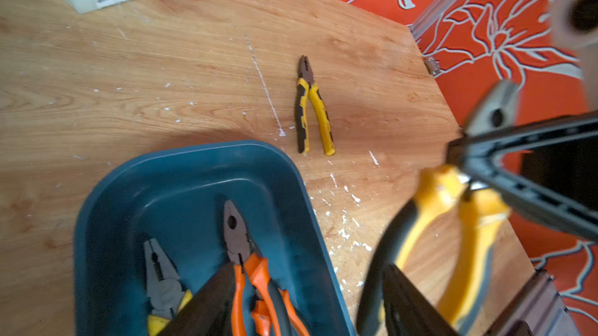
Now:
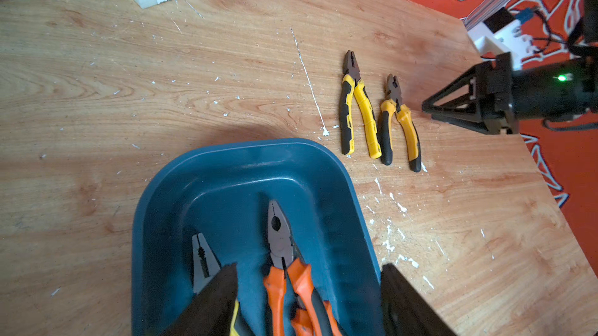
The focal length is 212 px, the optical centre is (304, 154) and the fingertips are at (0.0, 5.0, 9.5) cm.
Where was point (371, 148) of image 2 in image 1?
[326, 146]
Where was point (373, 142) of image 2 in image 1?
[327, 141]
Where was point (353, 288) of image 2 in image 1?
[309, 274]
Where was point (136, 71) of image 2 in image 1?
[74, 79]
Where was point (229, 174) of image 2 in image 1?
[181, 179]
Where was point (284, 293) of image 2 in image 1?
[242, 287]
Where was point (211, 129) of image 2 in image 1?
[162, 136]
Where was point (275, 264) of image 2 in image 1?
[232, 261]
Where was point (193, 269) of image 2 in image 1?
[145, 275]
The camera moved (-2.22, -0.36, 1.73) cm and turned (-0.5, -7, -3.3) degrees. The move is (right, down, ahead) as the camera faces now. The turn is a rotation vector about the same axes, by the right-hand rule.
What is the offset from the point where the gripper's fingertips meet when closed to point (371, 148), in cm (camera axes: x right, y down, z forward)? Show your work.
Same point in image 1: (326, 146)
Lens distortion: small
Without the rotation = (326, 146) rotated by (0.5, 7, 3.3) degrees = (353, 146)
Shift in x = 353 - 371 = -18 px
Pixels from centre = 353 - 304 = 49 px
Depth = (focal length × move right - pixels from centre × move ahead) / shift = (212 × (-2.22) - 49 × 1.73) / (-18) = (-470.64 - 84.77) / (-18) = -555.41 / (-18) = 30.9 cm
Right of the camera ≈ 9.7 cm
Down from the camera ≈ -0.7 cm
Offset = (right, down, depth) - fingertips = (9.7, -0.7, 30.9) - (0.0, 5.0, 9.5) = (9.7, -5.7, 21.4) cm
Is that point where the fingertips would close? no
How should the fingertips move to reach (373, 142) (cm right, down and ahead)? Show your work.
Same point in image 1: (327, 141)
Lens distortion: small
Without the rotation = (327, 141) rotated by (0.5, 7, 3.3) degrees = (354, 141)
Shift in x = 354 - 373 = -19 px
Pixels from centre = 354 - 304 = 50 px
Depth = (focal length × move right - pixels from centre × move ahead) / shift = (212 × (-2.22) - 50 × 1.73) / (-19) = (-470.64 - 86.5) / (-19) = -557.14 / (-19) = 29.3 cm
Right of the camera ≈ 9.5 cm
Down from the camera ≈ -1.5 cm
Offset = (right, down, depth) - fingertips = (9.5, -1.5, 29.3) - (0.0, 5.0, 9.5) = (9.5, -6.5, 19.8) cm
Is that point where the fingertips would close? no
